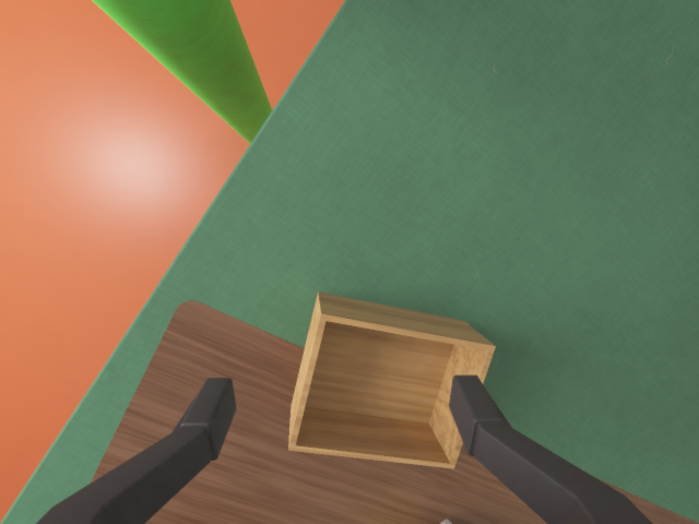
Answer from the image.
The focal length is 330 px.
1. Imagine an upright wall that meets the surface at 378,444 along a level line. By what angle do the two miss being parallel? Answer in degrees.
0
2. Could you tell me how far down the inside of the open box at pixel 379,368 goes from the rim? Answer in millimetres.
39
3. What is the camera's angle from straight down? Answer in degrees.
14
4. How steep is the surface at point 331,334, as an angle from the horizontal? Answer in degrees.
0
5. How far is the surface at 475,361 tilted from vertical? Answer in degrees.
0
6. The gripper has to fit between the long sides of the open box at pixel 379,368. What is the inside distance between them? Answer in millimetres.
81
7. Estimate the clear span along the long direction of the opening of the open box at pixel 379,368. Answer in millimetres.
103
